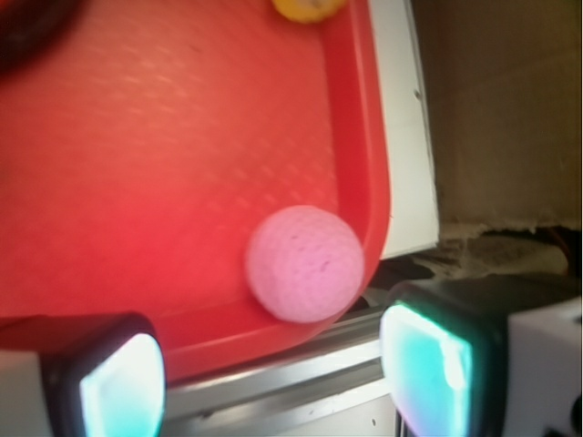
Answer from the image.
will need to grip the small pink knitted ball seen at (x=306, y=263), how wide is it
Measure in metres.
Somewhere near 0.042 metres.
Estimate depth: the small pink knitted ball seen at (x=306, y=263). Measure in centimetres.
The small pink knitted ball seen at (x=306, y=263) sits about 9.4 centimetres away.
